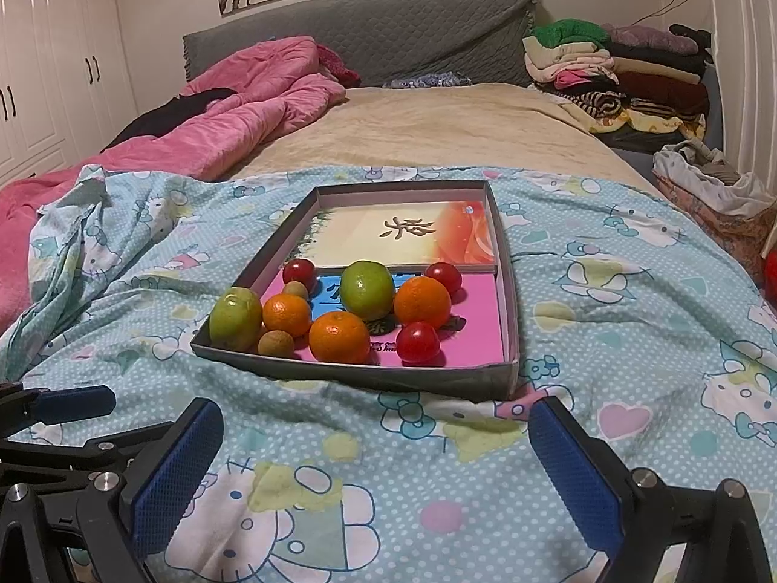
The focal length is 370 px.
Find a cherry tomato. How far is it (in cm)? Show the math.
Position in the image: (417, 343)
Endpoints: (396, 342), (439, 342)
Size in pixels = 439 - 396 = 43 px
Actual size ≈ 2.8 cm
Depth = focal length × actual size / size in pixels = 370 × 2.8 / 43 = 24.1 cm
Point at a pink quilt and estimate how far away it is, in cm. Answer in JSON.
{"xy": [276, 67], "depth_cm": 148.2}
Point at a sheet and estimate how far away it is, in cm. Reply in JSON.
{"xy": [350, 520], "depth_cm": 17.6}
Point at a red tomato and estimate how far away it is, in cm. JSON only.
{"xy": [299, 269], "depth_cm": 32.4}
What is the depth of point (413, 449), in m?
0.208
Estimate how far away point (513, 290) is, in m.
0.252
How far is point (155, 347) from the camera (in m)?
0.264
